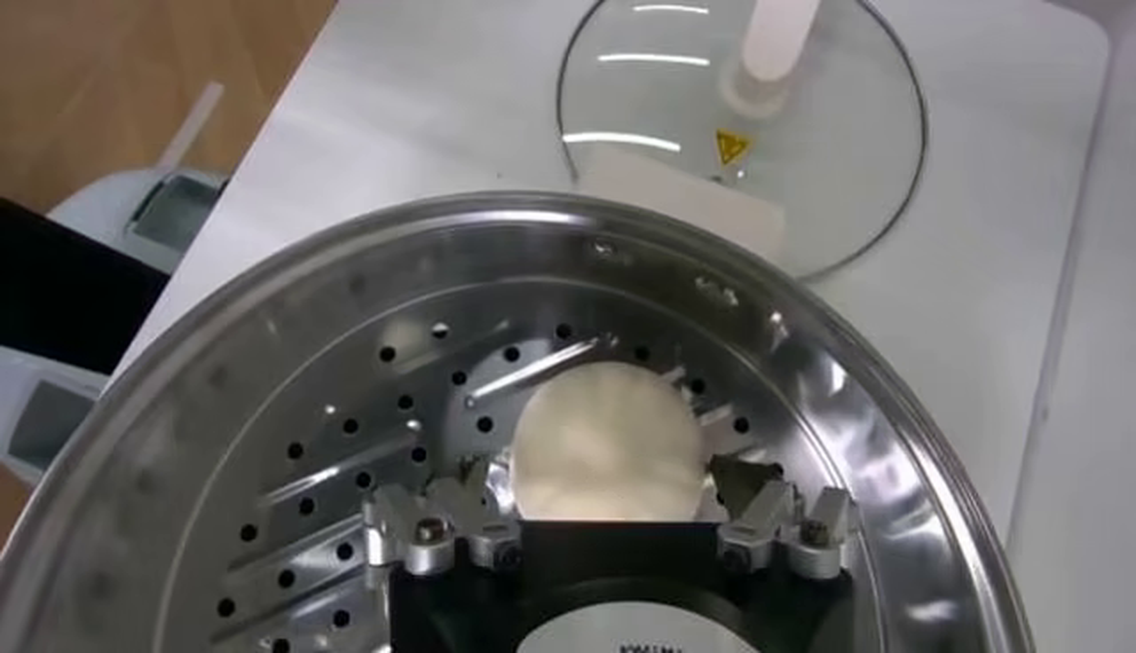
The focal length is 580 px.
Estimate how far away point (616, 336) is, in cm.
25.3
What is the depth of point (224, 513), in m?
0.231
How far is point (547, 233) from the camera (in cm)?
20.3
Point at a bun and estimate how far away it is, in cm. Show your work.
Position in the image: (600, 449)
Endpoints: (513, 441), (702, 441)
Size in pixels = 702 - 513 = 189 px
Physical size ~ 7.3 cm
Depth = focal length * physical size / size in pixels = 580 * 7.3 / 189 = 22.4 cm
